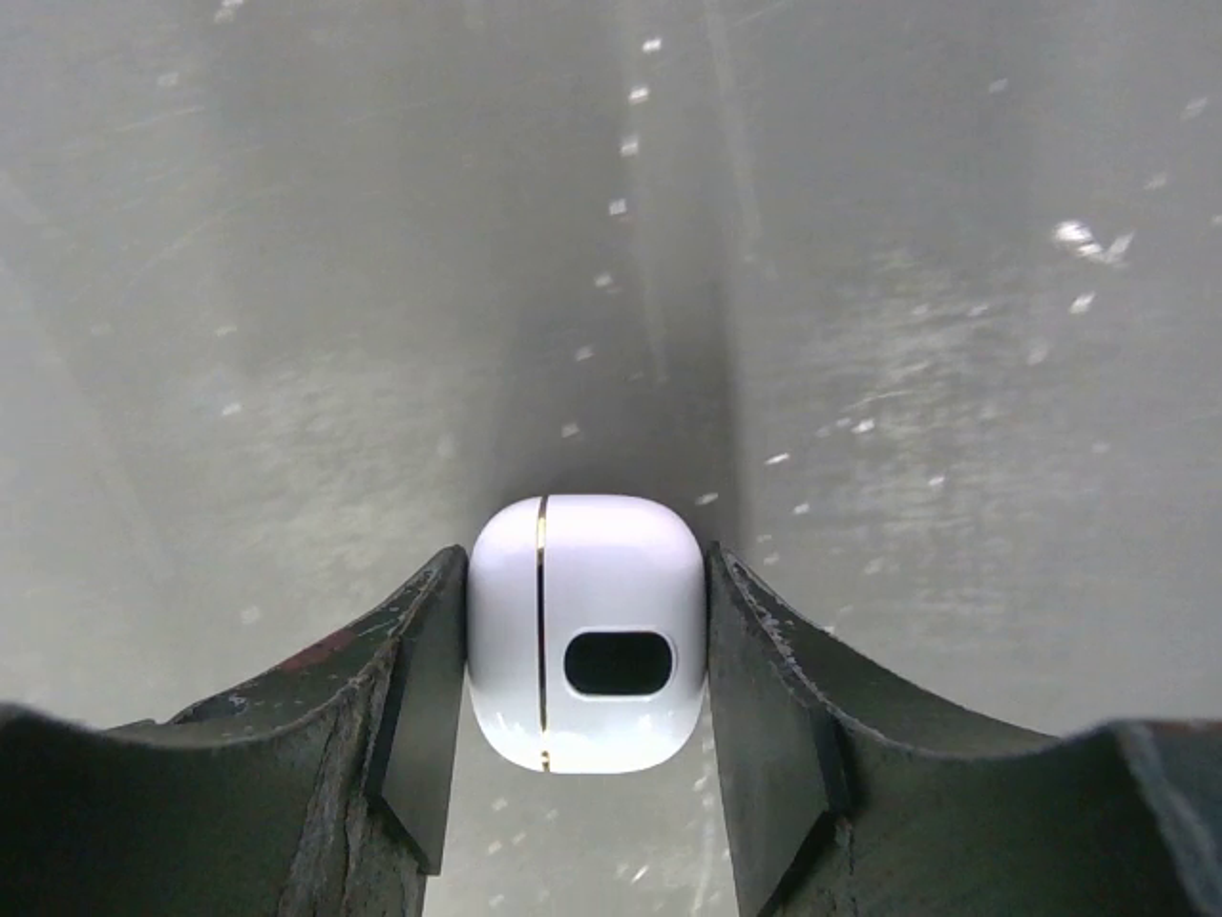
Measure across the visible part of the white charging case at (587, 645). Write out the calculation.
Actual size ≈ 5.2 cm
Opposite edges: (587, 495), (587, 772)
Apparent size = 772 - 495 = 277 px
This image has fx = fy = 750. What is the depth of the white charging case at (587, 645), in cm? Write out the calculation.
Depth = focal length × actual size / apparent size = 750 × 5.2 / 277 = 14.1 cm
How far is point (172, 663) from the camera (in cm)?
17.5
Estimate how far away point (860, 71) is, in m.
0.129
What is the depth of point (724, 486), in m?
0.150
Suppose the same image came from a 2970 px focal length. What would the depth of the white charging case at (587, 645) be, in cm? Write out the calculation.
Depth = focal length × actual size / apparent size = 2970 × 5.2 / 277 = 55.8 cm
